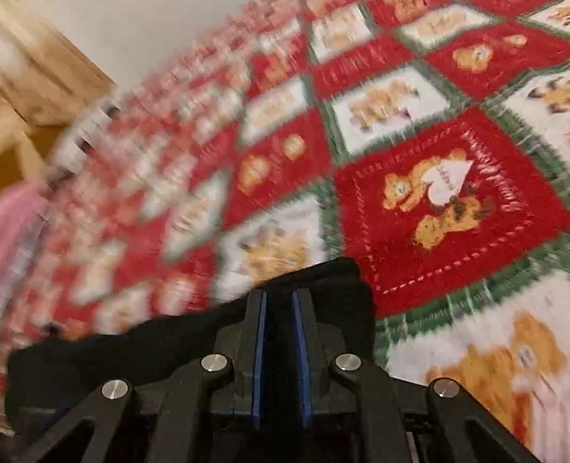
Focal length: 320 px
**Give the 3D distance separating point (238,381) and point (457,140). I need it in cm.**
around 15.7 cm

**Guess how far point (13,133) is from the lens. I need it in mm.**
around 1048 mm

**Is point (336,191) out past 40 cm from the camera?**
no

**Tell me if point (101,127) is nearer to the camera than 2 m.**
yes

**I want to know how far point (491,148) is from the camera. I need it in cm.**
around 13.3 cm

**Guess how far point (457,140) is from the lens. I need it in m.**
around 0.152 m

